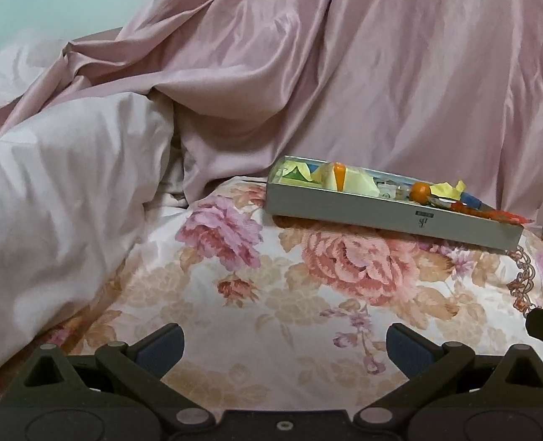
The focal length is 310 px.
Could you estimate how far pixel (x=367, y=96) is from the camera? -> 0.616 metres.
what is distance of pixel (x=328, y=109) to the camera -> Depth: 0.630 metres.
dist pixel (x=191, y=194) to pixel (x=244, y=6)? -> roughly 0.376 metres
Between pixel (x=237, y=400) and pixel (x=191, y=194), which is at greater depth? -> Pixel (x=191, y=194), I'd say.
